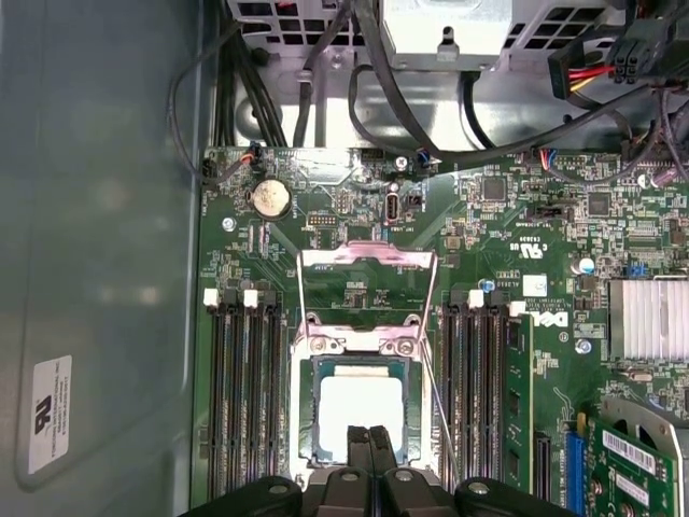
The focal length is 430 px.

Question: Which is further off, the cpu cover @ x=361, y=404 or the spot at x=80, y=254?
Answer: The cpu cover @ x=361, y=404.

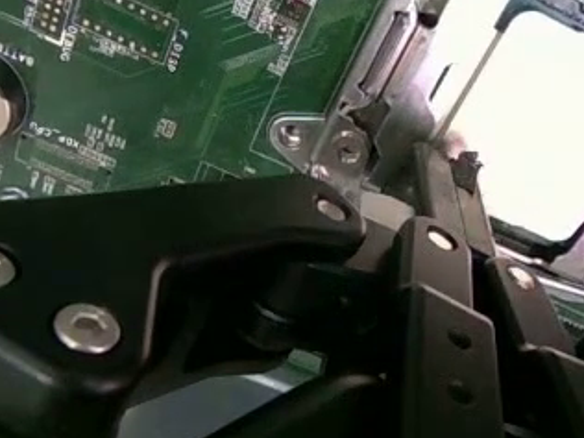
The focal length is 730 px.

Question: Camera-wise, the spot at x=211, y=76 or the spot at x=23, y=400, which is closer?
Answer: The spot at x=23, y=400.

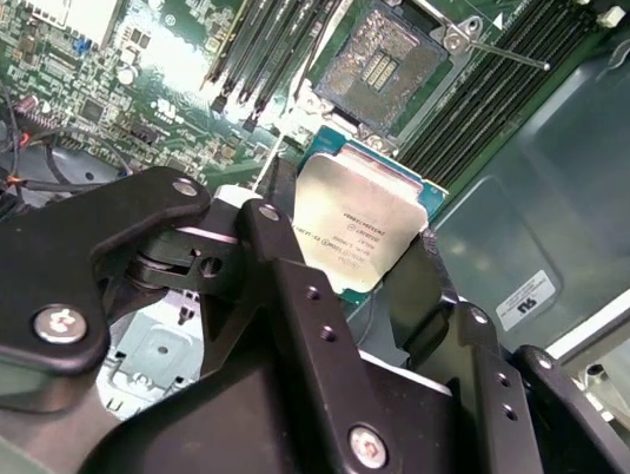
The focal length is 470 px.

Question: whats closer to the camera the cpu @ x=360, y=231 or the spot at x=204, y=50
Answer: The cpu @ x=360, y=231.

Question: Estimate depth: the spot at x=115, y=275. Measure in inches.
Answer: 3.5 inches.

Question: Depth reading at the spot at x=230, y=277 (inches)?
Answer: 4.3 inches.

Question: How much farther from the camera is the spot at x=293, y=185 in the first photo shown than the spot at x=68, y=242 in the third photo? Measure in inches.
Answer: 6.4 inches.

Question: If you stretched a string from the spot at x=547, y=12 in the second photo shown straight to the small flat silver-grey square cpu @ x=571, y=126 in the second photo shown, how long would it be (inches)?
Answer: 1.0 inches.

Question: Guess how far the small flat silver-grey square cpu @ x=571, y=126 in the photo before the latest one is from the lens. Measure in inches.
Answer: 5.7 inches.

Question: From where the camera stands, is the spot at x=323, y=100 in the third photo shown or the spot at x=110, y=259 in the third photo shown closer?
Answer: The spot at x=110, y=259 in the third photo shown.

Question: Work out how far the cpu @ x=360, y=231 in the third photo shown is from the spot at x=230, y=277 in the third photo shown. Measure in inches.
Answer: 2.1 inches.

